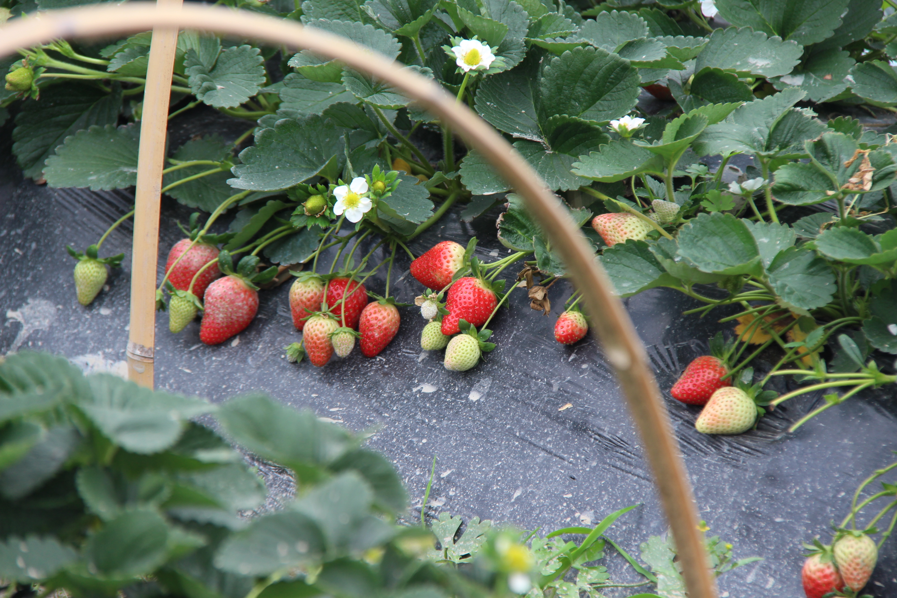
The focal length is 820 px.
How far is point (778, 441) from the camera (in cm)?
42.8
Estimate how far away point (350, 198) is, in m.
0.491
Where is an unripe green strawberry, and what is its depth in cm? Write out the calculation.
Position in the image: (727, 413)
Edge pixels: (694, 425), (753, 401)
Span in the image = √((753 - 694)² + (425 - 401)²) = 64 px
Actual span ≈ 3.3 cm
Distance from the camera = focal length × actual span / span in the image = 820 × 3.3 / 64 = 42.3 cm
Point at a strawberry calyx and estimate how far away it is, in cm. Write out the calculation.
Position in the image: (246, 270)
Edge pixels: (218, 259), (272, 279)
Span in the image = √((272 - 218)² + (279 - 259)²) = 58 px
Actual span ≈ 3.8 cm
Distance from the camera = focal length × actual span / span in the image = 820 × 3.8 / 58 = 53.7 cm
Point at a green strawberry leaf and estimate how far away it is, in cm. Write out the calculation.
Position in the image: (762, 128)
Edge pixels: (693, 143), (817, 119)
Span in the image = √((817 - 693)² + (143 - 119)²) = 126 px
Actual span ≈ 6.9 cm
Distance from the camera = focal length × actual span / span in the image = 820 × 6.9 / 126 = 44.9 cm
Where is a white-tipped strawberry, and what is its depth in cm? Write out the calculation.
Position in the image: (620, 228)
Edge pixels: (592, 226), (651, 228)
Span in the image = √((651 - 592)² + (228 - 226)²) = 59 px
Actual span ≈ 3.4 cm
Distance from the camera = focal length × actual span / span in the image = 820 × 3.4 / 59 = 47.3 cm
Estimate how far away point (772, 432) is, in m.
0.432
